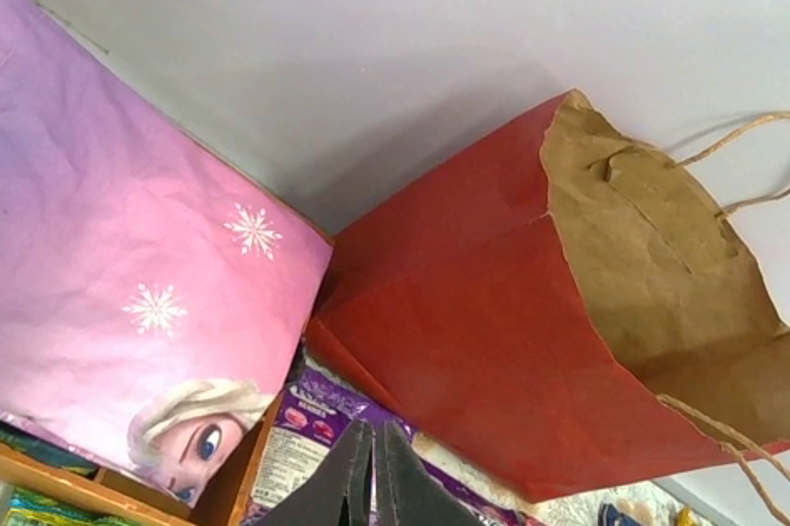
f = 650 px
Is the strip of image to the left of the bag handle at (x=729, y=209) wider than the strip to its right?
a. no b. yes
b.
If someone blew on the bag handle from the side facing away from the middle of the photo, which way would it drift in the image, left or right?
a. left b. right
a.
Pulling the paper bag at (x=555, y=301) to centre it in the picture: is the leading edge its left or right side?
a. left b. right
a.
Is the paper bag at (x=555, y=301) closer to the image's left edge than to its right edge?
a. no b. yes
a.
